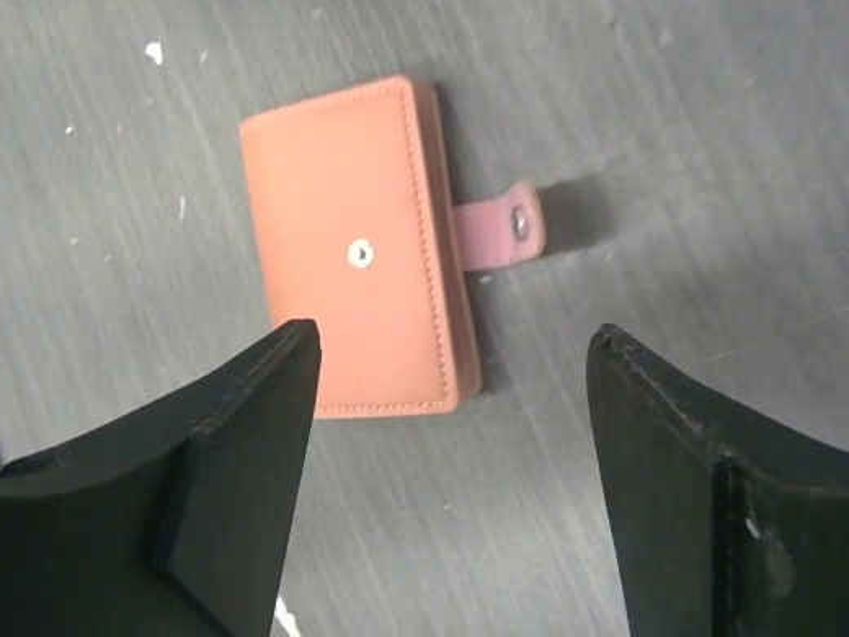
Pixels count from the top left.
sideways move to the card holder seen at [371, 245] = 2.5 centimeters left
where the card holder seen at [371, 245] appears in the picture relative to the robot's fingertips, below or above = above
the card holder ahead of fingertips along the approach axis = 6.3 centimeters
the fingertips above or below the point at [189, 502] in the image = above
